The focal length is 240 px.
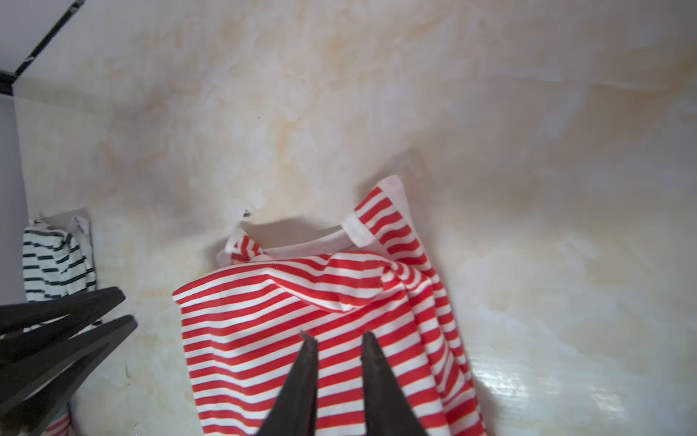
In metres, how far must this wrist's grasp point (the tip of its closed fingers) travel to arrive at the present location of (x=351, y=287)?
0.05

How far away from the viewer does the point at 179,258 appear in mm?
256

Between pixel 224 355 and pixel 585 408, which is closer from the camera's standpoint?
pixel 585 408

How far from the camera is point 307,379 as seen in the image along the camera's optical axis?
0.07 metres

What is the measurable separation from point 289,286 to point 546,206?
147 mm

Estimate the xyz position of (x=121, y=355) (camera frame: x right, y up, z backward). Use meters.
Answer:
(-0.289, -0.182, -0.322)

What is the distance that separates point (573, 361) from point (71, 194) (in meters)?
0.58

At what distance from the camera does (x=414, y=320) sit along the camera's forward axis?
0.13m

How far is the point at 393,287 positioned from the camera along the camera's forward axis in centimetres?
13.4

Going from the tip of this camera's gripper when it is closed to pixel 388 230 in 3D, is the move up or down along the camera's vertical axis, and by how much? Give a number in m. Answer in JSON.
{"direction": "up", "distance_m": 0.038}

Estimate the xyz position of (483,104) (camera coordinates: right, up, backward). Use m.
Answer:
(0.078, 0.053, -0.132)

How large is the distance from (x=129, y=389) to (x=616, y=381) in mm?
475

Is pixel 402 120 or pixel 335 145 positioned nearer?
pixel 402 120

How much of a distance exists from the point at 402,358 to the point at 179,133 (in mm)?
269

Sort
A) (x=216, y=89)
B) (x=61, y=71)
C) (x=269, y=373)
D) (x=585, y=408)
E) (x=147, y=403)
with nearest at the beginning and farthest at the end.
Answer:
(x=585, y=408) → (x=269, y=373) → (x=216, y=89) → (x=147, y=403) → (x=61, y=71)

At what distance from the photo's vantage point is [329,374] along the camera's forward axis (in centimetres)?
16.4

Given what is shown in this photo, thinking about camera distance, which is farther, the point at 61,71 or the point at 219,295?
the point at 61,71

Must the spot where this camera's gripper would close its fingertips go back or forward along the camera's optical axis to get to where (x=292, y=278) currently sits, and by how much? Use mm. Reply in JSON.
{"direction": "forward", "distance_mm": 59}

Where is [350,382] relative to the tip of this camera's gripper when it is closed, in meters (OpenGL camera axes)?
(0.008, -0.056, -0.065)

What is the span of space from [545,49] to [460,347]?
0.505 ft

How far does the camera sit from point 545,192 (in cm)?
12.3

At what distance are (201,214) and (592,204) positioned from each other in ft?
0.93

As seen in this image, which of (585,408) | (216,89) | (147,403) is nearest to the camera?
(585,408)

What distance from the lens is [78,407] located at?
1.283 feet

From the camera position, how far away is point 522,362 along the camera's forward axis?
0.428 ft

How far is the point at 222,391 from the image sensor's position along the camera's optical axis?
196 mm

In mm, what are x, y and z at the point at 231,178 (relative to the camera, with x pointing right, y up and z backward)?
(-97, 25, -218)
